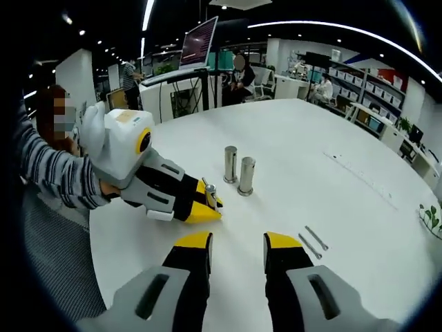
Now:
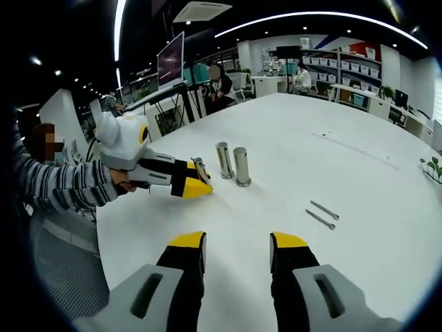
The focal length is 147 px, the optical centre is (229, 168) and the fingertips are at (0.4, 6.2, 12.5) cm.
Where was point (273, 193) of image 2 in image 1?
[271, 208]
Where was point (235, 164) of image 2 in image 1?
[241, 172]
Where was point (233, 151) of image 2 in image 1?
[242, 160]
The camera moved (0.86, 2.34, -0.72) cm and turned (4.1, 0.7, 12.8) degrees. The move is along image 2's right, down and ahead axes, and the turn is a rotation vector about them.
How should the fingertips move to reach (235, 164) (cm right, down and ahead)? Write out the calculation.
Match in image 1: (241, 172)
Lens distortion: small
With the camera's turn undone = (241, 172) rotated by (-4.1, -0.7, -12.8) degrees = (241, 180)
Parallax in y = 180 − 164 = 16 px
Pixels from centre = 180 − 168 = 12 px
Depth = (focal length × move down − pixels from centre × move ahead) ÷ parallax = (147 × 2.34 − 12 × (-0.72)) ÷ 16 = (343.98 − (-8.64)) ÷ 16 = 352.62 ÷ 16 = 22.0 cm
Right of the camera = (x − centre x) × depth ÷ focal length = (235 − 229) × 22.0 ÷ 147 = 0.9 cm
Down from the camera = (y − centre y) × depth ÷ focal length = (164 − 168) × 22.0 ÷ 147 = -0.6 cm
Offset = (right, down, depth) − fingertips = (0.9, -0.6, 22.0) − (0.4, 6.2, 12.5) = (0.5, -6.8, 9.5) cm
Between the fingers? no
